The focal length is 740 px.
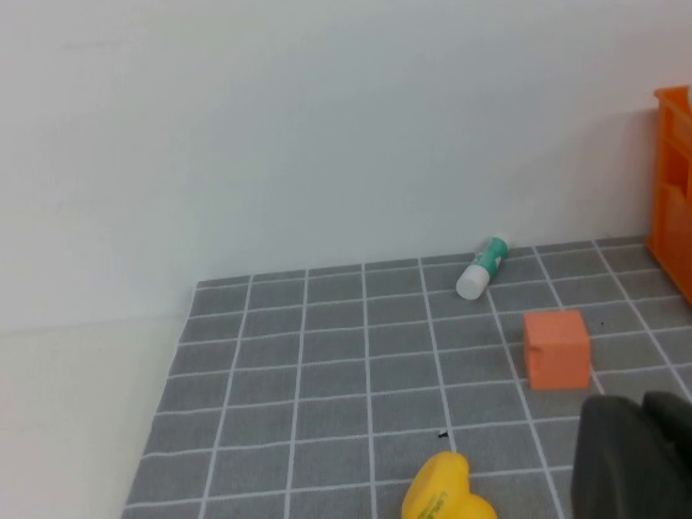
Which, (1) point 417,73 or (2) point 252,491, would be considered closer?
(2) point 252,491

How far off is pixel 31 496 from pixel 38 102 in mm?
304

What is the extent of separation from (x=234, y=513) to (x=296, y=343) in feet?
0.544

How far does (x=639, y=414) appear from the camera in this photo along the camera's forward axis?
0.102 meters

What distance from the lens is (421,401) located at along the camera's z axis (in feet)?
1.615

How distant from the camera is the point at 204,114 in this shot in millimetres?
602

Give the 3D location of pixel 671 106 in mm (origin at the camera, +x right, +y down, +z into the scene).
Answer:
(231, -109, 534)

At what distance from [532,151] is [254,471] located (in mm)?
342

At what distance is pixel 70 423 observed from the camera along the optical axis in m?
0.557

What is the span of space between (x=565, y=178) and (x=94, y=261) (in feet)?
1.364

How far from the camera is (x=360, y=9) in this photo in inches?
22.17

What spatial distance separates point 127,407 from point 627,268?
405 mm

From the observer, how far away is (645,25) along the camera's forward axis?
0.567 meters

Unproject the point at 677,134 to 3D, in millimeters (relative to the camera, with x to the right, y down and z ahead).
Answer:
(235, -89, 535)

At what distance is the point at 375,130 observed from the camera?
0.607 metres

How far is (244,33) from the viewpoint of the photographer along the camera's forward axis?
57.2 cm

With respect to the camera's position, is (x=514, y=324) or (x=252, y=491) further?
(x=514, y=324)

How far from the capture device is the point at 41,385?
608 millimetres

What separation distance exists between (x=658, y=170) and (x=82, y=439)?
0.473 m

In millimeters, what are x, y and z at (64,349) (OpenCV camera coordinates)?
(-245, 78, 651)

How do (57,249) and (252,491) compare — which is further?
(57,249)
